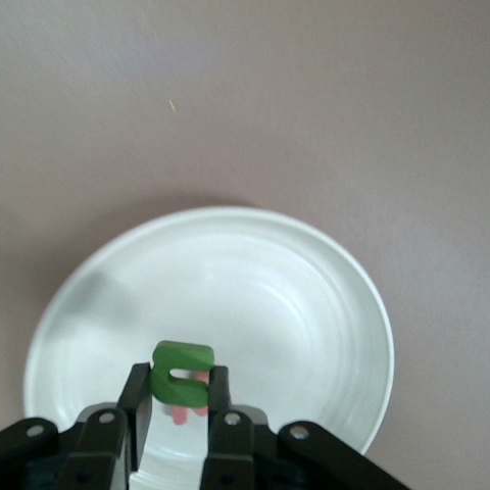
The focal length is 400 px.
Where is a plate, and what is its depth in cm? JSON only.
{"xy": [249, 283], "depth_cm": 22.0}
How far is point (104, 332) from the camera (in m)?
0.21
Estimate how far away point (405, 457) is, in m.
0.27
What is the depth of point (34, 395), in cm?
19.8
